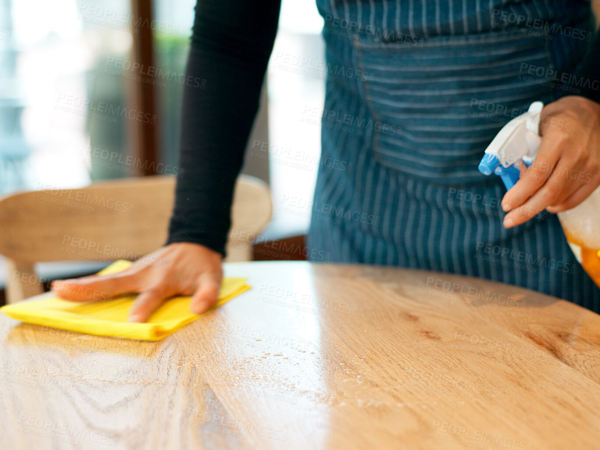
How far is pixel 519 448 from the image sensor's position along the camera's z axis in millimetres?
435

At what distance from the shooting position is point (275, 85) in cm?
295

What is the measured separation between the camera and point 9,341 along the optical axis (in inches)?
25.5

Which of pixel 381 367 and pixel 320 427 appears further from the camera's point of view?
pixel 381 367

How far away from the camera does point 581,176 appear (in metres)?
0.63

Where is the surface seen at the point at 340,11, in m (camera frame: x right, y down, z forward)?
(0.06, -0.29, 0.87)

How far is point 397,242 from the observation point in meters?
0.92

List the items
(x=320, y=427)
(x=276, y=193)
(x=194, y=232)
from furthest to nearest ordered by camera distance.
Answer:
(x=276, y=193) → (x=194, y=232) → (x=320, y=427)

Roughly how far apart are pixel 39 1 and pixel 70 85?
0.29 metres

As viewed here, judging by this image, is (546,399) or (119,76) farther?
(119,76)

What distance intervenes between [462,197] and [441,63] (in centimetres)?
18

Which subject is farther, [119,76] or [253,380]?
[119,76]

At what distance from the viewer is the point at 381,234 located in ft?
3.03

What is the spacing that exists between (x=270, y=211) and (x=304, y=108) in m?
1.79

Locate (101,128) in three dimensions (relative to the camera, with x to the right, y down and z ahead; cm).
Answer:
(-74, -36, 243)

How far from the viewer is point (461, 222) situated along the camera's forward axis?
2.77 feet

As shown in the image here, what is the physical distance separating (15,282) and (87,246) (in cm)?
14

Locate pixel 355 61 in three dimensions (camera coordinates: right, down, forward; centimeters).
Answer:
(8, -23, 88)

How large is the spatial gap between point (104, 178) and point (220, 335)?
77.6 inches

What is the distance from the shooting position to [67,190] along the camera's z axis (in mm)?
1156

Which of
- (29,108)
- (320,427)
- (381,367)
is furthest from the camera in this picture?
(29,108)

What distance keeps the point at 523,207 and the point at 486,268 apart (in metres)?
0.27

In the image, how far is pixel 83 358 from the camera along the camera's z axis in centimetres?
60
